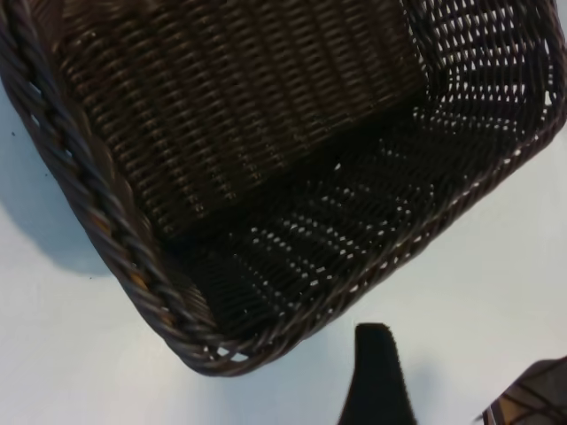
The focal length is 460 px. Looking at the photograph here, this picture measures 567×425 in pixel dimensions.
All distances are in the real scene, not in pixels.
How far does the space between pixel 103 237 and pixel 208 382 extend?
0.152m

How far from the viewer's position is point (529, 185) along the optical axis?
448 millimetres

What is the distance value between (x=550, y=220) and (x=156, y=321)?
42.3 cm

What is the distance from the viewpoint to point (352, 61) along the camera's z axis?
32.6cm

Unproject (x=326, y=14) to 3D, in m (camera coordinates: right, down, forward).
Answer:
(0.025, -0.127, 0.312)

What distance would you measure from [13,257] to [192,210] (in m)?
0.092

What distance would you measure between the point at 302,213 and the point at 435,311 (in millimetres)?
176

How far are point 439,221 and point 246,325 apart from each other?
121mm

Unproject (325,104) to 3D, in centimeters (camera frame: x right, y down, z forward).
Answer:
(2.5, -6.7, 31.6)

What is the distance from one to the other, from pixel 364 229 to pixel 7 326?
7.36 inches

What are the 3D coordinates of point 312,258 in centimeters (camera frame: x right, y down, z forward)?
(1.2, 3.0, 24.3)

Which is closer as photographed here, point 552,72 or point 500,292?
point 552,72

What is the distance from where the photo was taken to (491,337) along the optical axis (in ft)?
1.375

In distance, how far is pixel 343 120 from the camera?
0.324 meters

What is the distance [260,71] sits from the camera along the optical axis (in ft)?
0.944

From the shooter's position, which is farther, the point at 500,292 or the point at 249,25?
the point at 500,292

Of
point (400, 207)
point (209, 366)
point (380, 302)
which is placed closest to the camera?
point (209, 366)

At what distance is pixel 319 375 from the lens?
33.5 centimetres

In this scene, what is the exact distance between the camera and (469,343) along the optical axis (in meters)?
0.405

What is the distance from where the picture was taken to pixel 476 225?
40.9 centimetres

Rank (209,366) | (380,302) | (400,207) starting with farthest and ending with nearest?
1. (380,302)
2. (400,207)
3. (209,366)

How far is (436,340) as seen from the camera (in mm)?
385
